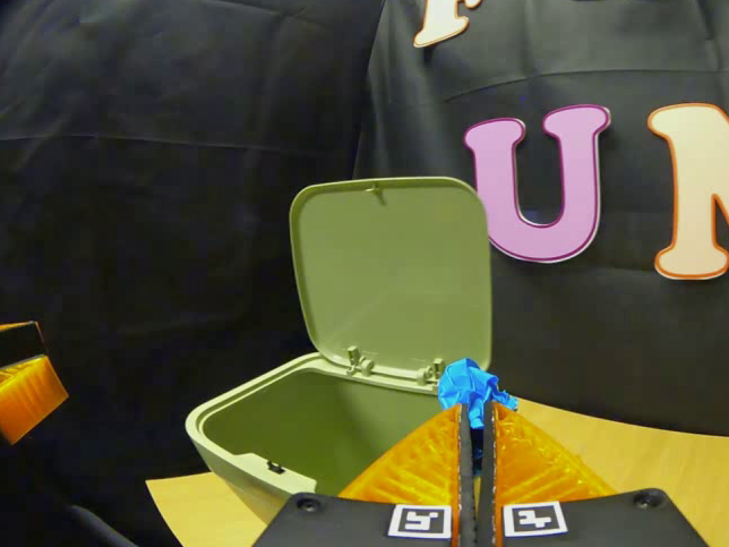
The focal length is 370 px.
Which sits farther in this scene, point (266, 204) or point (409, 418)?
point (266, 204)

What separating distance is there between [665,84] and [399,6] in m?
0.863

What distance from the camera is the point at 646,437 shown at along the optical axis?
419 millimetres

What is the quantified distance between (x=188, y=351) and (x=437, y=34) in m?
1.220

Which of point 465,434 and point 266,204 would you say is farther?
point 266,204

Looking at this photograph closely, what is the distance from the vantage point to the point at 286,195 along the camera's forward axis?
91.7 cm

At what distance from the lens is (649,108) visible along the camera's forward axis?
0.389 m

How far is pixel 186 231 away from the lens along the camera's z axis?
0.945 meters

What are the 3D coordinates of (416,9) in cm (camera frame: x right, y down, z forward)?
(7.6, -85.8, 78.4)

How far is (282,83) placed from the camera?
803 millimetres

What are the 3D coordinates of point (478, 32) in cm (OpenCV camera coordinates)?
(22.1, -64.8, 64.7)

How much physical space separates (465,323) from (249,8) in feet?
3.488

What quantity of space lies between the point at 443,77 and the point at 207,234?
798 mm

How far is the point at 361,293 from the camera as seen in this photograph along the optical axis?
0.325 m

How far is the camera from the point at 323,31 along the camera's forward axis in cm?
82.6

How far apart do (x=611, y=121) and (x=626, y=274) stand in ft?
0.993

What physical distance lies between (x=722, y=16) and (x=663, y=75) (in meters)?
0.220

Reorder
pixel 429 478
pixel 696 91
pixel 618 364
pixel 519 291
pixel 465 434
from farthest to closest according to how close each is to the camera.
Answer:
pixel 519 291
pixel 618 364
pixel 696 91
pixel 465 434
pixel 429 478

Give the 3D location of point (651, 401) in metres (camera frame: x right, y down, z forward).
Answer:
(0.471, 0.279, 0.449)

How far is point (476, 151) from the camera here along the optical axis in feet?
2.257

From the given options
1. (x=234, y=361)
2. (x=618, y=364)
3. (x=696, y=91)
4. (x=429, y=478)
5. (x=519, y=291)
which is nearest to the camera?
(x=429, y=478)

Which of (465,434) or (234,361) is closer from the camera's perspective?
(465,434)

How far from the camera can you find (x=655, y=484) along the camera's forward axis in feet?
1.021
